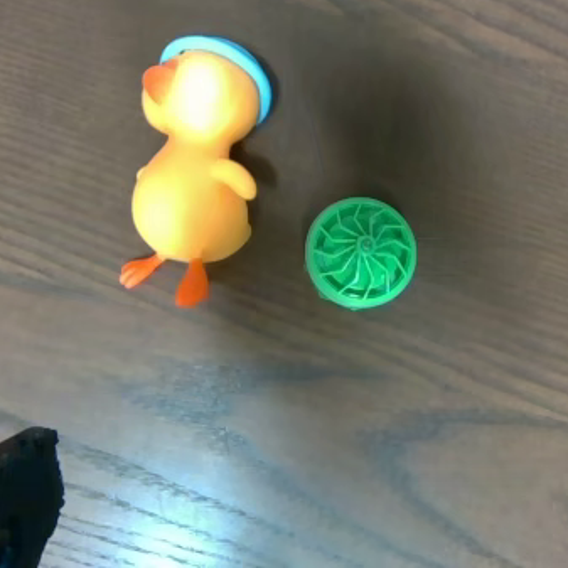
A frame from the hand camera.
The green toy @ 361,238 measures 5cm across.
The direct distance between the green toy @ 361,238 and the duck @ 206,93 works out to 9cm.
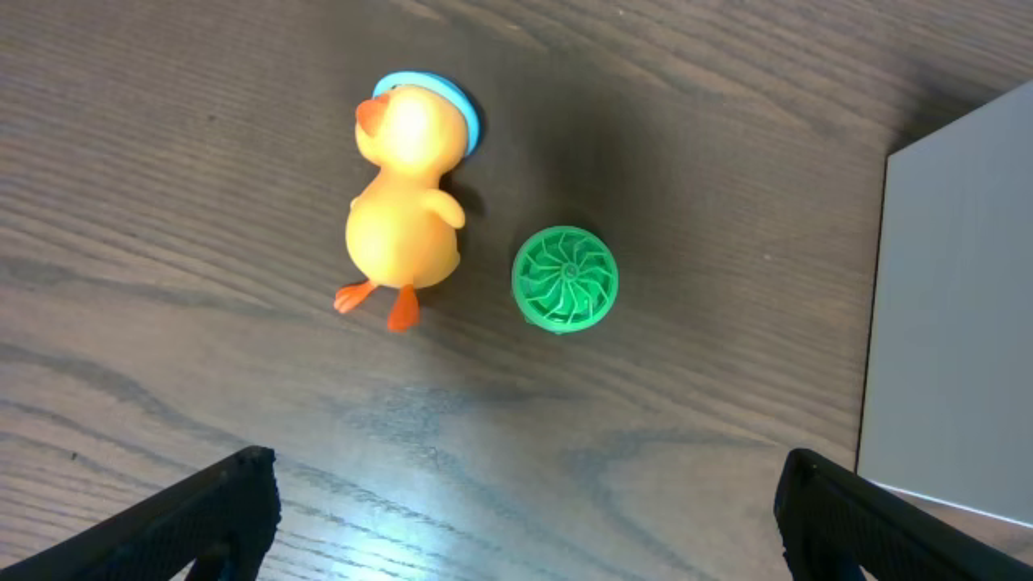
The direct distance between the green toy @ 565,267 and the duck @ 417,126 works out to 9cm.
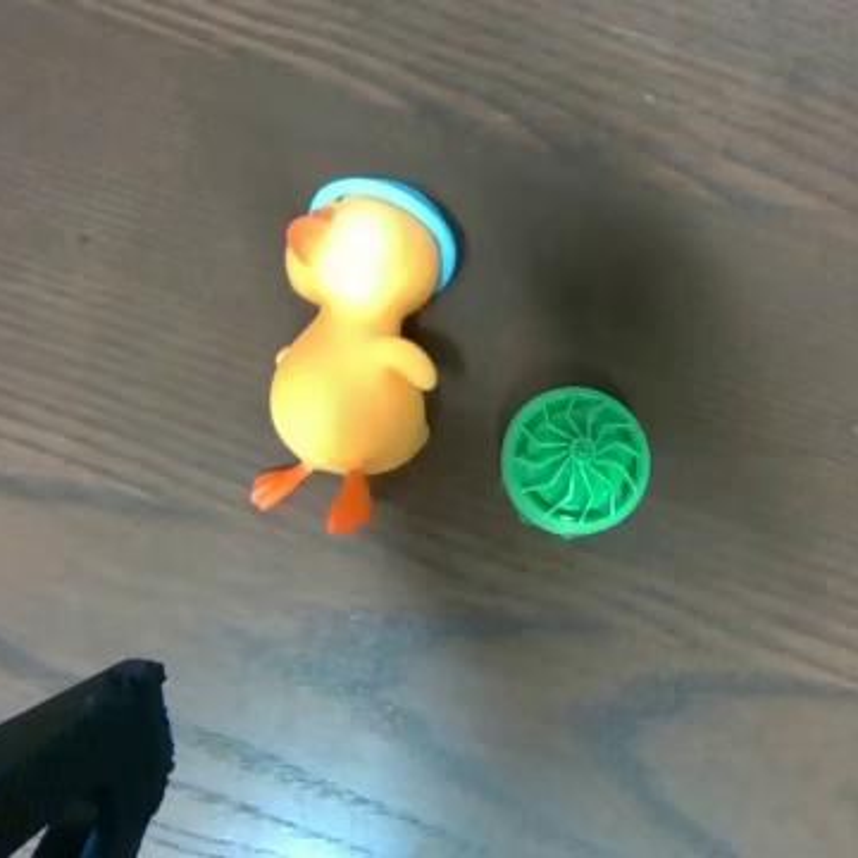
The direct distance between the duck @ 370,246 and the green toy @ 577,444 works out to 10cm.
